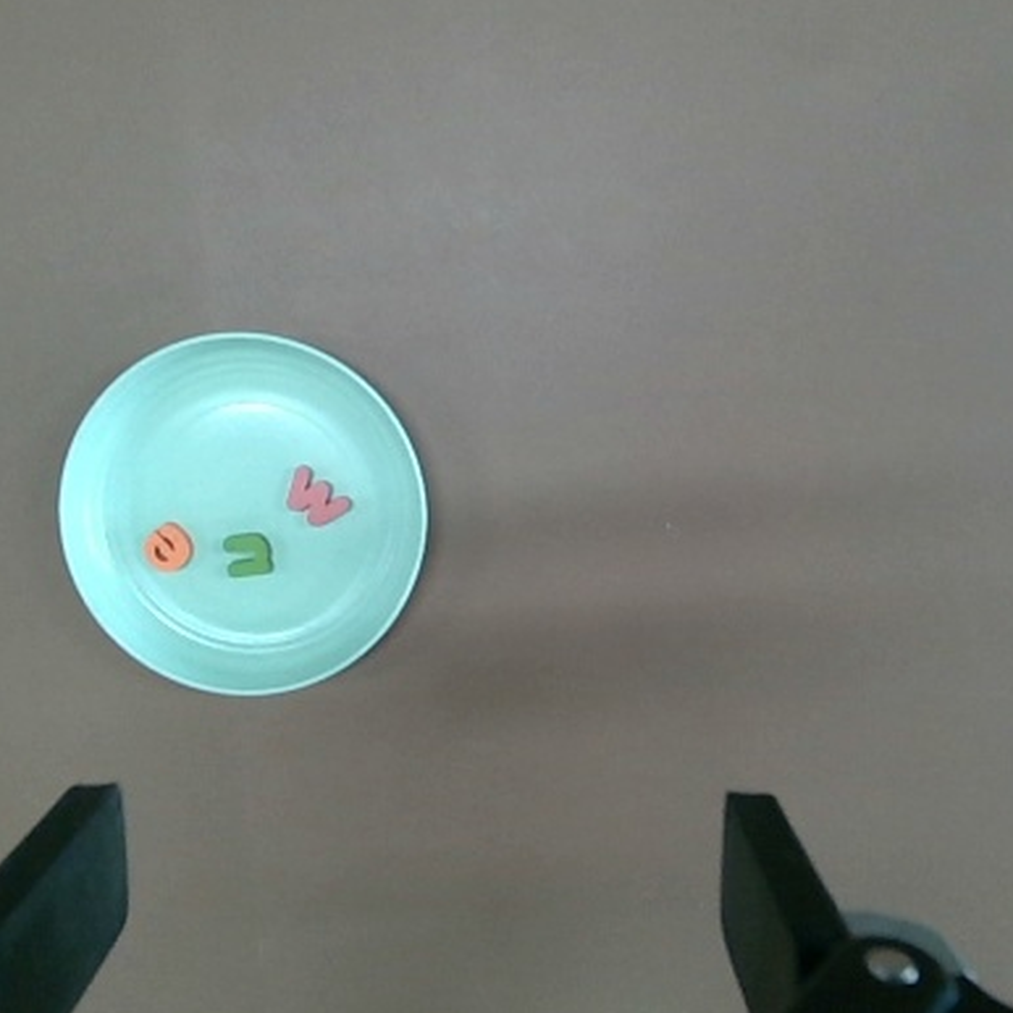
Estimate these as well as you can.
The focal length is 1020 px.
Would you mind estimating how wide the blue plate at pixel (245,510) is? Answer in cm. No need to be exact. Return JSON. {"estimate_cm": 20}
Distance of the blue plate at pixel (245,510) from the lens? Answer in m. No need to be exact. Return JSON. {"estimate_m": 0.57}
